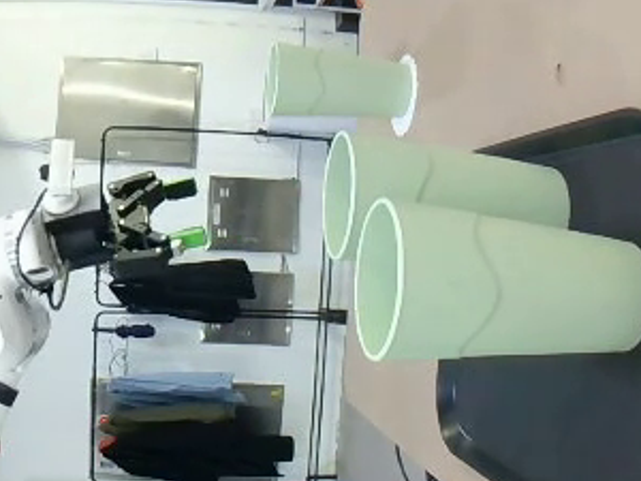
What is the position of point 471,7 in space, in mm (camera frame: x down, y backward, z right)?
(-225, -718, 146)

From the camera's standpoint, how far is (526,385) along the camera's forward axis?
1.854 ft

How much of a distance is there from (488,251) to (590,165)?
154 millimetres

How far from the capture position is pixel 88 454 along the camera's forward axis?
3.916 metres

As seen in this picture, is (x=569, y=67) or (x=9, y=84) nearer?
(x=569, y=67)

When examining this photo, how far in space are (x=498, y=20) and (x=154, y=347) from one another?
3.525 meters

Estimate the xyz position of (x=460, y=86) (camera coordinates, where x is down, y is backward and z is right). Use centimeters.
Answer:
(-15.1, -74.2, 13.7)

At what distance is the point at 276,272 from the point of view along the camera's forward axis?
417.0cm

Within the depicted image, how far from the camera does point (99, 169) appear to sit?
163.59 inches

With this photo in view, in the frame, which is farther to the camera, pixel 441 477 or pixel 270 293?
pixel 270 293

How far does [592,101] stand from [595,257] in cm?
13.8

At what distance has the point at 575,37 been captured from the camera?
0.521 m

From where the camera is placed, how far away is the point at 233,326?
4021 millimetres

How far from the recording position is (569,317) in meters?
0.405

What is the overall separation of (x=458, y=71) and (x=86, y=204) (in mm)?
416

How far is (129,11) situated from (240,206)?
4.452 feet

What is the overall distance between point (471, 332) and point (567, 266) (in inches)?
2.63

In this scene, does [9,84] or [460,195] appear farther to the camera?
[9,84]

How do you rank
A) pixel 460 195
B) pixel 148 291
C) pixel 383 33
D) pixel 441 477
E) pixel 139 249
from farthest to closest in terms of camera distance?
1. pixel 148 291
2. pixel 383 33
3. pixel 139 249
4. pixel 441 477
5. pixel 460 195

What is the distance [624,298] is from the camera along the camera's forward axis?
0.413 meters

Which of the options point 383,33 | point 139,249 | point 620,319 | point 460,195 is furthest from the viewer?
point 383,33

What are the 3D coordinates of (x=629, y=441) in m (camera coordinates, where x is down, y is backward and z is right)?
(0.112, -0.424, 0.185)

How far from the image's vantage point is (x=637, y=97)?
1.469ft
